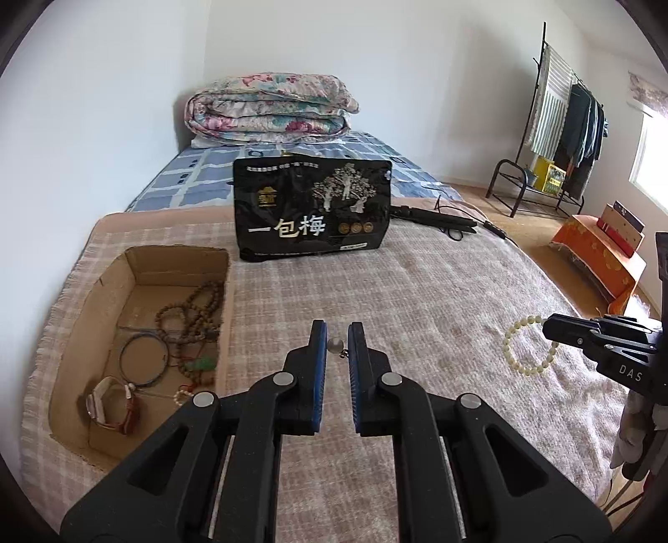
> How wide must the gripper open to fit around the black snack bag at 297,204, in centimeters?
14.5 centimeters
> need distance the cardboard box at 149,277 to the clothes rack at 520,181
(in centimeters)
221.0 centimeters
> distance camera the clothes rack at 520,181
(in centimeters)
154.5 centimeters
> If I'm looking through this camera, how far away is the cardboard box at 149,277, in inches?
11.3 inches
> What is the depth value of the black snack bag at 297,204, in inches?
13.8 inches
